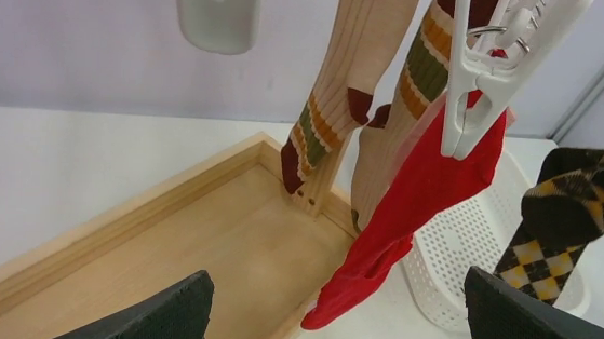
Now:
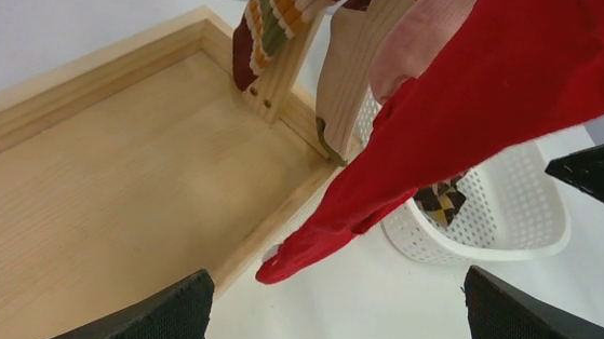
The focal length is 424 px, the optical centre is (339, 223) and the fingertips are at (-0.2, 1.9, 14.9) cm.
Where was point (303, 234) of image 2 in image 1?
[333, 282]
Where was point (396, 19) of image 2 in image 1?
[405, 134]
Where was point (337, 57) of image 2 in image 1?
[365, 163]
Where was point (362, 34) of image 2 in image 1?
[382, 145]
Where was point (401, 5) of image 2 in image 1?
[408, 124]
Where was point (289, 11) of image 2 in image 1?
[327, 133]
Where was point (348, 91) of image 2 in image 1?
[374, 188]
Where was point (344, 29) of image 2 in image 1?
[368, 143]
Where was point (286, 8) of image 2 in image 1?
[325, 131]
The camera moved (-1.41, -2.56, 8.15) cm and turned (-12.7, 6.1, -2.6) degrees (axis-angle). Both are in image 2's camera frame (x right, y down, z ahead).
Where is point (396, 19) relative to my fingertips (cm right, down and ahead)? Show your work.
Match in image 1: (405, 134)
Lens distortion: small
Corrected for the turn = (405, 134) rotated by (12.7, -6.1, 2.6) degrees = (369, 33)
Parallax in x = 369 - 396 = -27 px
Pixels from centre = 369 - 339 = 30 px
Depth = (focal length · move right - pixels from centre · move ahead) / parallax = (424 · (-1.41) - 30 · 8.15) / (-27) = (-597.84 - 244.5) / (-27) = -842.34 / (-27) = 31.2 cm
Right of the camera ≈ 4.2 cm
Down from the camera ≈ -15.2 cm
Offset = (right, down, depth) - fingertips = (4.2, -15.2, 31.2) - (-0.2, 1.9, 14.9) = (4.4, -17.1, 16.3) cm
Between the fingers? no
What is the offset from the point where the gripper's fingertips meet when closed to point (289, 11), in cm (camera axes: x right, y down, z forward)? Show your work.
Match in image 1: (327, 133)
Lens distortion: small, but the shift is too small to rely on once the turn is undone
Depth by eye ≈ 33.1 cm
Right of the camera ≈ -4.0 cm
Down from the camera ≈ -16.8 cm
Offset = (right, down, depth) - fingertips = (-4.0, -16.8, 33.1) - (-0.2, 1.9, 14.9) = (-3.8, -18.7, 18.2) cm
Between the fingers? no
